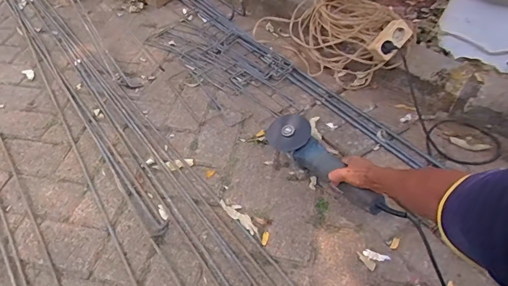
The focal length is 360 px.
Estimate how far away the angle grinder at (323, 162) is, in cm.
78.7
